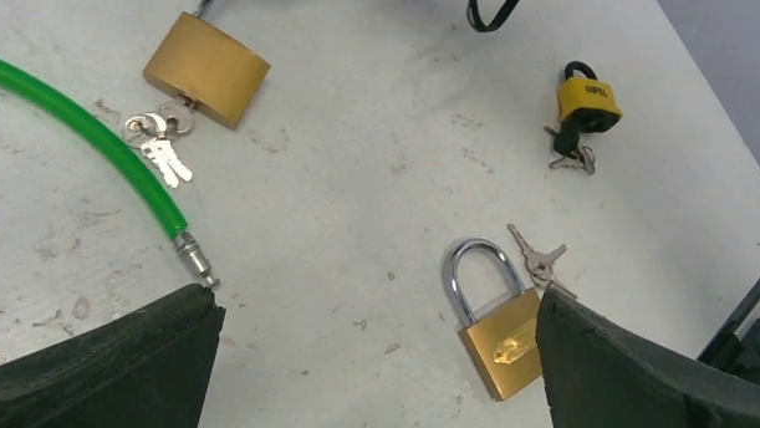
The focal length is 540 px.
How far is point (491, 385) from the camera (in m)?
0.338
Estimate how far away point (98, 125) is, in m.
0.276
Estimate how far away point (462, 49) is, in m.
0.429
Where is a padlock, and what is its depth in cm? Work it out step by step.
Location: (498, 337)
Edge pixels: (462, 241), (532, 380)
Apparent size = sqrt((532 - 462)^2 + (380 - 241)^2) = 156 px
Real size ≈ 10.0 cm
Distance from the camera = focal length * real size / apparent size = 540 * 10.0 / 156 = 34.6 cm
